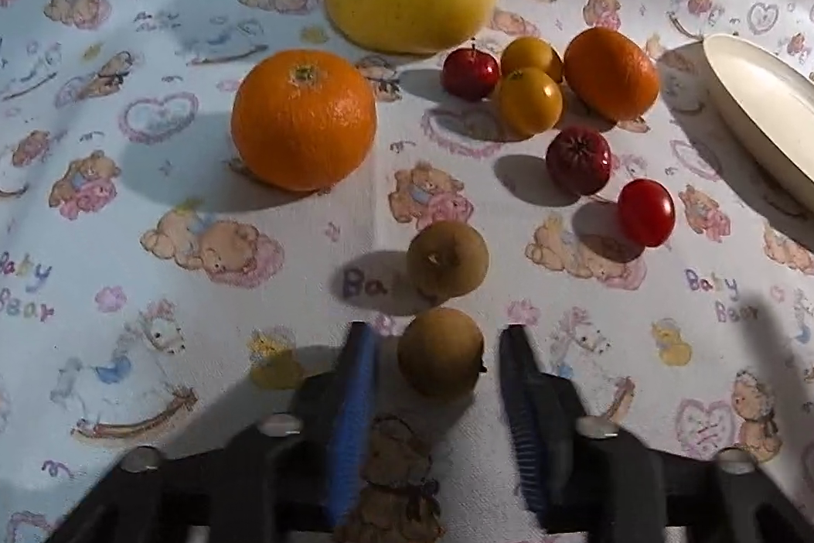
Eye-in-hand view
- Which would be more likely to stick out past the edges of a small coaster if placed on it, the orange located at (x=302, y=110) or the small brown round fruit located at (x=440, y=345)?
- the orange
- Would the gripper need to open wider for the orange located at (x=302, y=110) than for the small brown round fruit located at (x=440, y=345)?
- yes
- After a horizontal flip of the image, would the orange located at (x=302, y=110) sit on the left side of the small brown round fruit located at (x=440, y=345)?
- no
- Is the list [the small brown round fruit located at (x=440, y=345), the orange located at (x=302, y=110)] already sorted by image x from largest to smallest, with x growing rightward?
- yes
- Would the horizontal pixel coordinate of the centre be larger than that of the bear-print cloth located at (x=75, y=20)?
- yes
